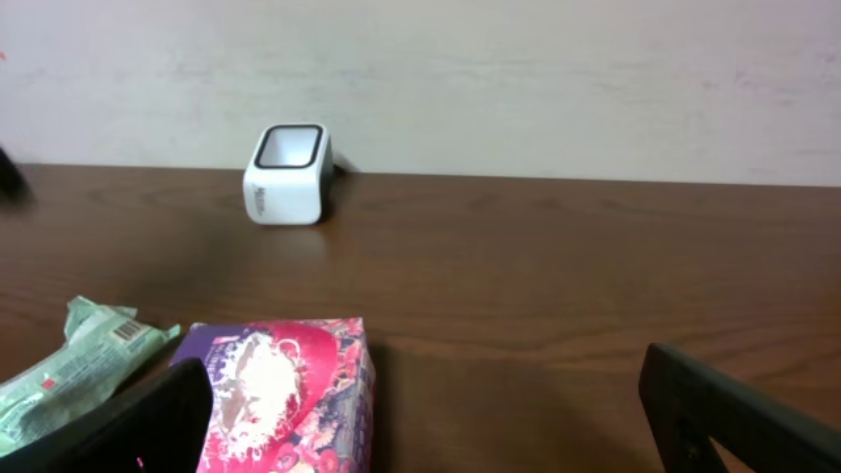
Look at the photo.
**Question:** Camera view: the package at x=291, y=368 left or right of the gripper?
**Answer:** left

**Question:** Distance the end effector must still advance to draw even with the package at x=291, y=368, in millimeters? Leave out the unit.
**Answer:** 115

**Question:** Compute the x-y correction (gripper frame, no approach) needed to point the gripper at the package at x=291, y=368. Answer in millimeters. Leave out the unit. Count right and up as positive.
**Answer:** [-72, -97]

